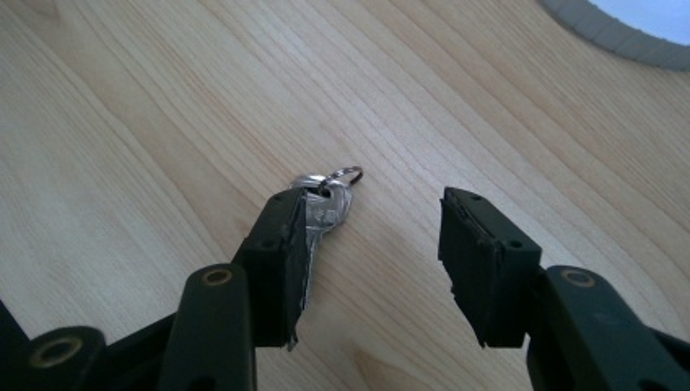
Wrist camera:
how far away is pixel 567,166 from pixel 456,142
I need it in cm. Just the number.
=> 4.9
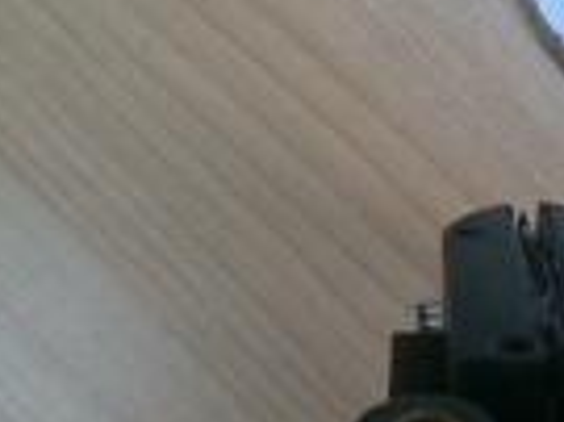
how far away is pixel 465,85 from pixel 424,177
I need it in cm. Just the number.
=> 2.4
